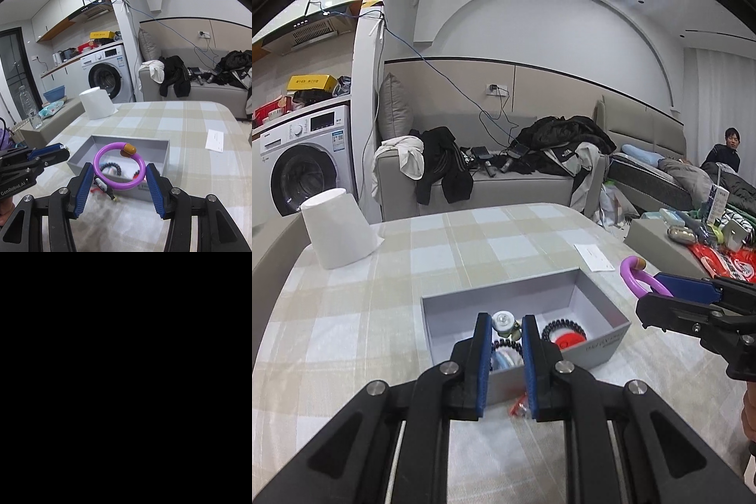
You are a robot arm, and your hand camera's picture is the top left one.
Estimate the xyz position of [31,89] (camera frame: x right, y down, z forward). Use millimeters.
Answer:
(-1734, -712, 1819)

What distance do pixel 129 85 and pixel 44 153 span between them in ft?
4.587

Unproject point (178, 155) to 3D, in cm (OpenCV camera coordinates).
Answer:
(12.0, 6.5, 27.0)

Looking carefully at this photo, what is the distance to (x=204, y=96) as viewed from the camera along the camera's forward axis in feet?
3.139

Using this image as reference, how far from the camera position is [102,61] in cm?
133.6

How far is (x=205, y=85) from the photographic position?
0.938m

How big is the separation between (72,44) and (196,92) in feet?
7.351

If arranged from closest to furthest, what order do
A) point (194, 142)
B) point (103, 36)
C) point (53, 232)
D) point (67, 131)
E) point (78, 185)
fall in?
point (53, 232) < point (78, 185) < point (194, 142) < point (67, 131) < point (103, 36)

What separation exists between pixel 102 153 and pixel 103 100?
16.78 inches

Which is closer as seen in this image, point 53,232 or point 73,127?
point 53,232

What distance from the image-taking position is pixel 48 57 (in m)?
1.985

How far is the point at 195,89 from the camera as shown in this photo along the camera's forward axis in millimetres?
967

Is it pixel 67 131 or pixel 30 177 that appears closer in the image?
pixel 30 177

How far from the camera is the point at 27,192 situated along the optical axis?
0.233 m

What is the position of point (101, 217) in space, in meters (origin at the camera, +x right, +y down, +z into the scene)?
(-0.041, 0.157, 0.176)

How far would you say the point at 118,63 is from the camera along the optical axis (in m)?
1.308

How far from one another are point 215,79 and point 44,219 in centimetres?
143.5

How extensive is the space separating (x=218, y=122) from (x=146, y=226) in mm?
367

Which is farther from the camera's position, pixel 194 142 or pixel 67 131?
pixel 67 131

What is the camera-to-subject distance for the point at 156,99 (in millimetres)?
1183

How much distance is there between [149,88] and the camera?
1.154 m

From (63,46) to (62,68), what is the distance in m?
0.778

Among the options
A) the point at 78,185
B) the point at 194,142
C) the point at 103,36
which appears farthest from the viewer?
the point at 103,36
